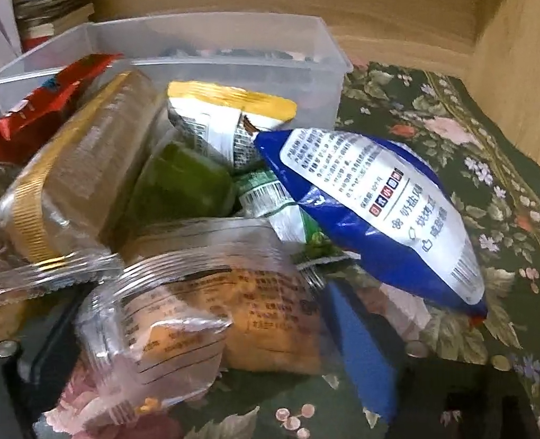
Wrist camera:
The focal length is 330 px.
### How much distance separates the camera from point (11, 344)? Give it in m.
About 0.059 m

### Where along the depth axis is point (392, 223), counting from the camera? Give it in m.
About 0.106 m

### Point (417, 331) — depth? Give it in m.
About 0.118 m

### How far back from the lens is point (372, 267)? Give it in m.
About 0.119 m

